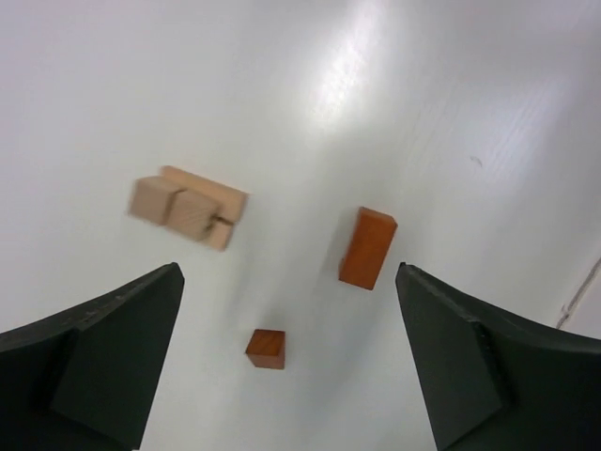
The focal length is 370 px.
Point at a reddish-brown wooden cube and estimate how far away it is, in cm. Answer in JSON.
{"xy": [265, 349], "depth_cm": 33.5}
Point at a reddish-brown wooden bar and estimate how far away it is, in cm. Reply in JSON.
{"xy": [366, 246], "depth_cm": 29.7}
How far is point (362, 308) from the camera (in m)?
0.340
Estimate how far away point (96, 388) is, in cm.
8.8
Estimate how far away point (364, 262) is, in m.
0.300
